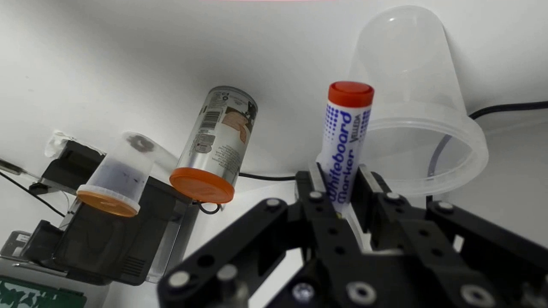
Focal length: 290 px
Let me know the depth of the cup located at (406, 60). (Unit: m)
0.284 m

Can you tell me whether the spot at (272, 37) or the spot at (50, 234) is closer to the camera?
the spot at (272, 37)

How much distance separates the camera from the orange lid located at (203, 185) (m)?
0.333 m

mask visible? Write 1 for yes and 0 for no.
0

